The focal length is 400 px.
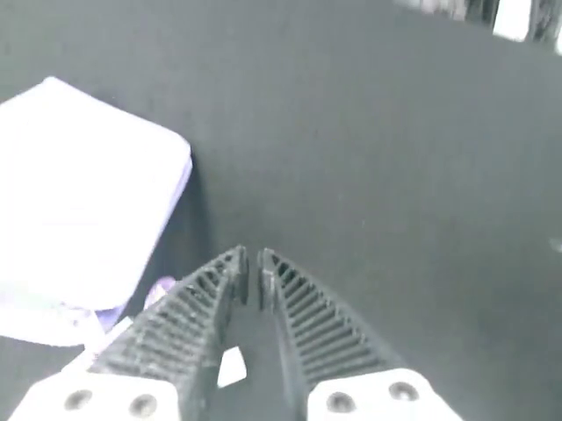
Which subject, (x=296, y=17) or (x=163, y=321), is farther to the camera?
(x=296, y=17)

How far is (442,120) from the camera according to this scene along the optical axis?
350 mm

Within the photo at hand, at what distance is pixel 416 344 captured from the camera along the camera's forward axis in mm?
314

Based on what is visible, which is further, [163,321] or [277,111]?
[277,111]

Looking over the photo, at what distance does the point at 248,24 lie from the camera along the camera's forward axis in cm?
36.1

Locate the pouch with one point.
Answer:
(78,203)

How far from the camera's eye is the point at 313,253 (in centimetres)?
32.6

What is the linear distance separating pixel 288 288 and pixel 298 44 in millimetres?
296

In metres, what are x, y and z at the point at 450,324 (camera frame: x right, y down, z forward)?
(0.138, 0.095, 0.318)

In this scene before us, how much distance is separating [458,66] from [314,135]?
147 mm

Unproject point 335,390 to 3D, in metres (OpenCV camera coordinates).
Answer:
(0.011, 0.036, 0.077)

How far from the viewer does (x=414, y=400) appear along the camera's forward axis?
0.076 metres

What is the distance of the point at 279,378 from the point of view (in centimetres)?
30.8

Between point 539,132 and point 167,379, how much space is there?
38.2 centimetres

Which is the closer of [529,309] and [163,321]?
[163,321]

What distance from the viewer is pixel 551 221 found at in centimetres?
33.5

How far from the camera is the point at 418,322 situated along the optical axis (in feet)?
1.041

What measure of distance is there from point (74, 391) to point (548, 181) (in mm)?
384
